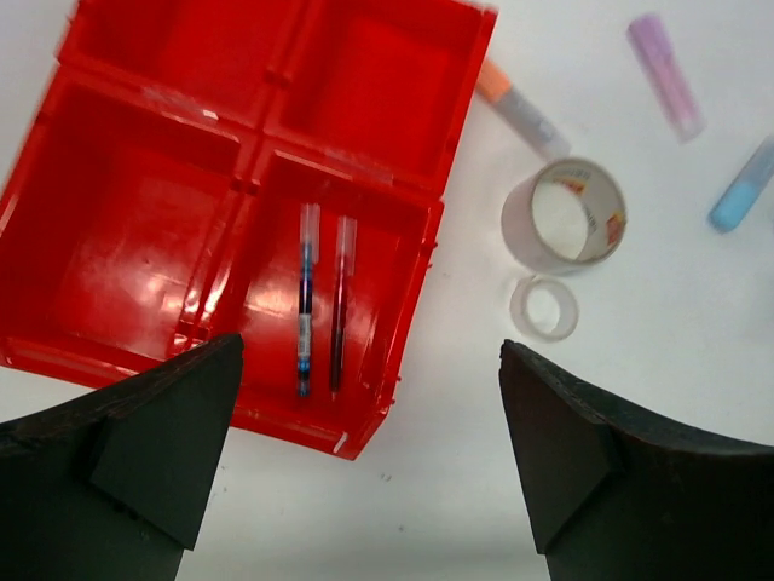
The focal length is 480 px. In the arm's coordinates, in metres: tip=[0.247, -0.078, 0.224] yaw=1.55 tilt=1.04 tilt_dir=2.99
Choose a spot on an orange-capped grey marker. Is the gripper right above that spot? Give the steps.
Orange-capped grey marker: pixel (520, 107)
Spot straight below the gripper: (319, 355)
Gap right in the picture ≈ 0.158 m
Gap up in the picture ≈ 0.204 m
Picture right, in the arm's axes = (cos(yaw), sin(yaw)) = (cos(1.55), sin(1.55)) = (0.021, 1.000)
Picture up, in the arm's axes = (-sin(yaw), cos(yaw)) = (-1.000, 0.021)
Move = gap right · picture right + gap up · picture up = 0.158 · (0.021, 1.000) + 0.204 · (-1.000, 0.021) = (-0.201, 0.162) m
New position = tip + move = (0.247, -0.078) + (-0.201, 0.162) = (0.046, 0.084) m
Distance to move = √((-0.201)² + 0.162²) = 0.258 m
Lined up (within 0.02 m)? 0.258 ≥ 0.02, so no
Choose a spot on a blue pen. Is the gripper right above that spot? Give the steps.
Blue pen: pixel (305, 299)
Spot straight below the gripper: (319, 355)
Gap right in the picture ≈ -0.012 m
Gap up in the picture ≈ 0.040 m
Picture right, in the arm's axes = (cos(yaw), sin(yaw)) = (cos(1.55), sin(1.55)) = (0.021, 1.000)
Picture up, in the arm's axes = (-sin(yaw), cos(yaw)) = (-1.000, 0.021)
Move = gap right · picture right + gap up · picture up = -0.012 · (0.021, 1.000) + 0.040 · (-1.000, 0.021) = (-0.040, -0.011) m
New position = tip + move = (0.247, -0.078) + (-0.040, -0.011) = (0.207, -0.089) m
Distance to move = √((-0.040)² + (-0.011)²) = 0.041 m
Lined up (within 0.02 m)? 0.041 ≥ 0.02, so no
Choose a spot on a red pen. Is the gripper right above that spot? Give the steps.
Red pen: pixel (339, 303)
Spot straight below the gripper: (319, 355)
Gap right in the picture ≈ 0.013 m
Gap up in the picture ≈ 0.038 m
Picture right, in the arm's axes = (cos(yaw), sin(yaw)) = (cos(1.55), sin(1.55)) = (0.021, 1.000)
Picture up, in the arm's axes = (-sin(yaw), cos(yaw)) = (-1.000, 0.021)
Move = gap right · picture right + gap up · picture up = 0.013 · (0.021, 1.000) + 0.038 · (-1.000, 0.021) = (-0.038, 0.014) m
New position = tip + move = (0.247, -0.078) + (-0.038, 0.014) = (0.209, -0.064) m
Distance to move = √((-0.038)² + 0.014²) = 0.040 m
Lined up (within 0.02 m)? 0.040 ≥ 0.02, so no
